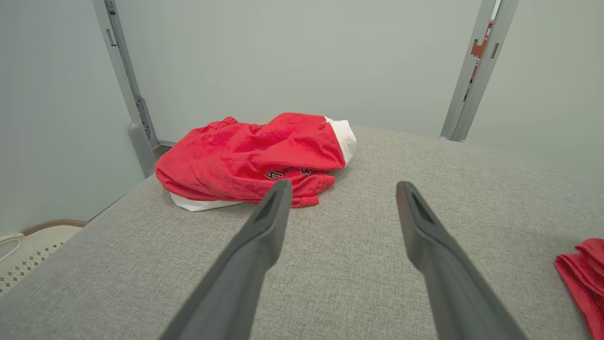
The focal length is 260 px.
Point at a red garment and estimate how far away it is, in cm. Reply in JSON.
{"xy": [224, 165], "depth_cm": 24.4}
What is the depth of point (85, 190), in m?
0.564
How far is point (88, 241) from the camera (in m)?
0.233
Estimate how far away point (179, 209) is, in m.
0.266
